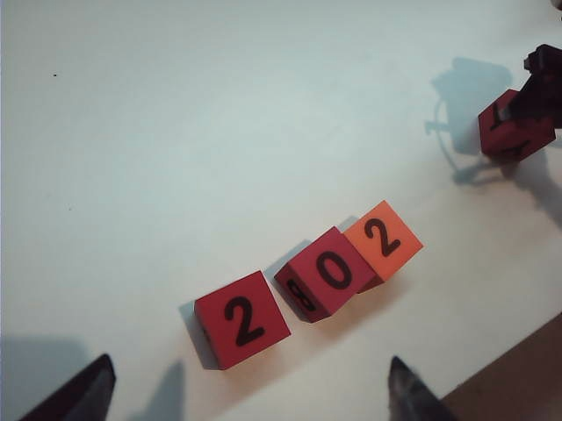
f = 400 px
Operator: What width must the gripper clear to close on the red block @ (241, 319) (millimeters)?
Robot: Best guess: 51 millimeters.
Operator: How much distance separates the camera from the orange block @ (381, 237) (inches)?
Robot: Its depth is about 12.4 inches.
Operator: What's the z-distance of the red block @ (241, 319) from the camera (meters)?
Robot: It's roughly 0.273 meters from the lens.
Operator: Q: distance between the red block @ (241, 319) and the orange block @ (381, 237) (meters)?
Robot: Somewhere around 0.126 meters.
